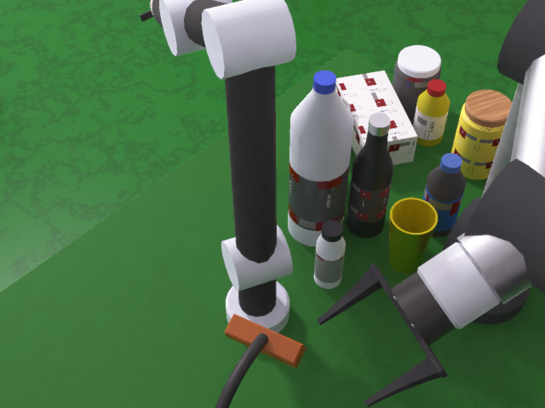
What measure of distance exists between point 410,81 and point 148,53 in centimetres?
169.7

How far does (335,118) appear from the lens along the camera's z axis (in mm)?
1119

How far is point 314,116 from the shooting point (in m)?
1.116

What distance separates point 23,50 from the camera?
293.9 cm

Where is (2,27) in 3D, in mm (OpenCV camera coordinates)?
(-977, -640, 3021)

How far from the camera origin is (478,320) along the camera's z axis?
120.6 centimetres

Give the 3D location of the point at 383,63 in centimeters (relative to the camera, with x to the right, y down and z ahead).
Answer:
(38.7, -49.0, 290.0)

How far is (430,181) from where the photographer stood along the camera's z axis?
4.106 ft

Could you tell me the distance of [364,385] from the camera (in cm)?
115.2

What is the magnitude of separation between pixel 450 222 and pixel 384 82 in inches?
11.92

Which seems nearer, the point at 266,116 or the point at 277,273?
the point at 266,116

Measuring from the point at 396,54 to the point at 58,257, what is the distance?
190.8cm

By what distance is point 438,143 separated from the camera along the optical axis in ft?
4.754

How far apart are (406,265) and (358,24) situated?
1939 mm

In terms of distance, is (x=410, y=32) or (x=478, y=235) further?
(x=410, y=32)

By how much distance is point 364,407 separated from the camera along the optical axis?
113.1 cm

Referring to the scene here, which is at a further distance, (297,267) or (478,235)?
(297,267)
